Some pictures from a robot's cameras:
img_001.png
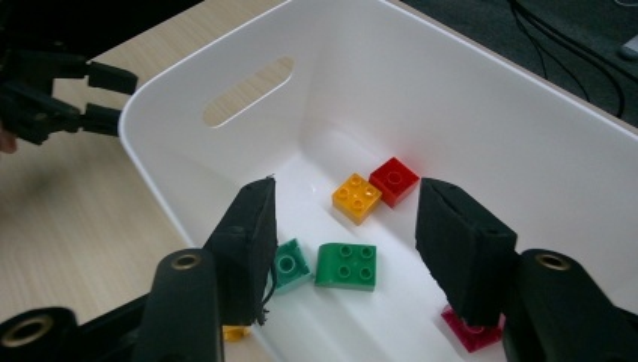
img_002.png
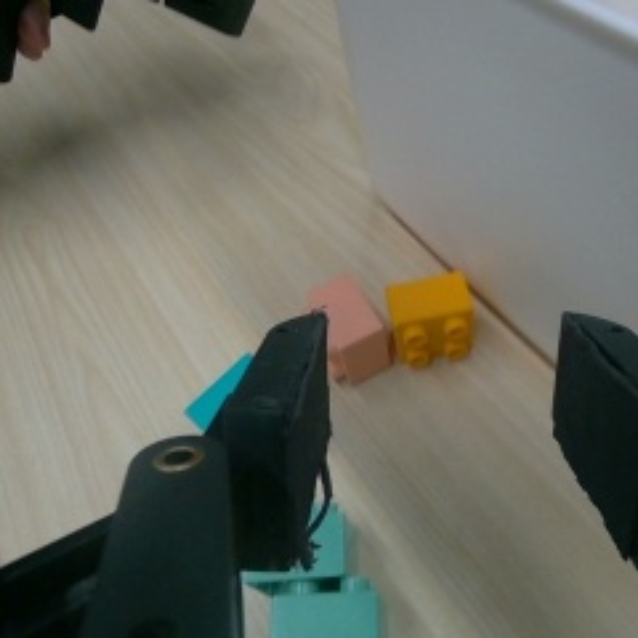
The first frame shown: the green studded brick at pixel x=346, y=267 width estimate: 1.8 inches
